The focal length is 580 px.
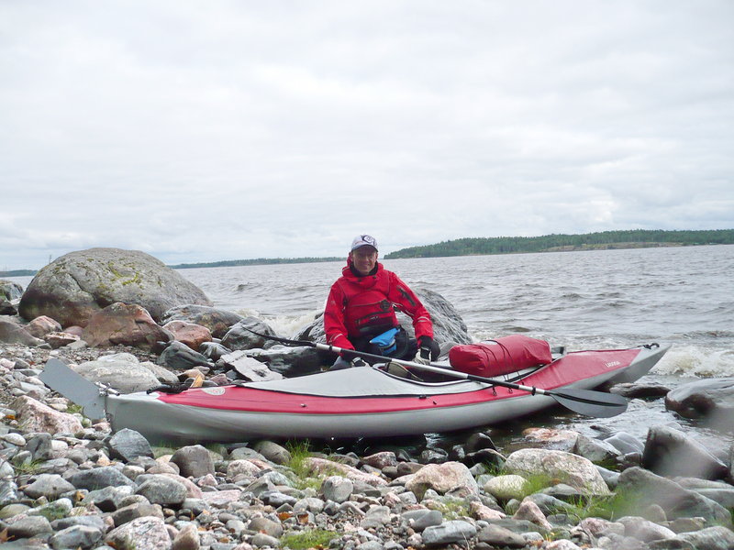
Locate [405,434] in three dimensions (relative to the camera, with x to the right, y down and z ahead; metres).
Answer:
(0.37, 1.57, 5.69)

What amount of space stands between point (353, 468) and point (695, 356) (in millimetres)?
7903

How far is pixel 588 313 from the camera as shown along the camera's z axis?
1627 centimetres

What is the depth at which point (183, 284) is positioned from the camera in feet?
46.9

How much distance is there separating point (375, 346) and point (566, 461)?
3.17 meters

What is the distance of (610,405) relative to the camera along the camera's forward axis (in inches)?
246

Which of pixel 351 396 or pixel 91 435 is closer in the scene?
pixel 91 435

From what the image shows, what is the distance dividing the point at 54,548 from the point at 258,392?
9.21ft

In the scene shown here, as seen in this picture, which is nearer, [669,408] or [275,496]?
[275,496]

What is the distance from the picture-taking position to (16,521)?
258cm

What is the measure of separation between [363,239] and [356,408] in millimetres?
2326

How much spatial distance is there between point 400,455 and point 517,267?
44553mm

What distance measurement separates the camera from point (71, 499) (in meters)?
3.01

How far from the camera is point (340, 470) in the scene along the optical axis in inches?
169

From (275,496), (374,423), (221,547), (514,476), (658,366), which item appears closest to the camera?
(221,547)

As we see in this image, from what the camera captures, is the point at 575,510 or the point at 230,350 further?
the point at 230,350

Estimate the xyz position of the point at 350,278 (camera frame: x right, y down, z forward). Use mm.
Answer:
(-209, 40, 7168)

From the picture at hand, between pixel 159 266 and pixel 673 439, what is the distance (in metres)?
12.3

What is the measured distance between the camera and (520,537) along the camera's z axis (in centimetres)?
291

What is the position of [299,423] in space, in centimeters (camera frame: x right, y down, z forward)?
(-60, 132, 514)

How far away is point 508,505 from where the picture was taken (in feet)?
12.4

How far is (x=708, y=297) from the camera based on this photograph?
17578 mm

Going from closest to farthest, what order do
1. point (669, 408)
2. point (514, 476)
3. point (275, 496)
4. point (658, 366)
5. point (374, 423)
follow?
point (275, 496) → point (514, 476) → point (374, 423) → point (669, 408) → point (658, 366)
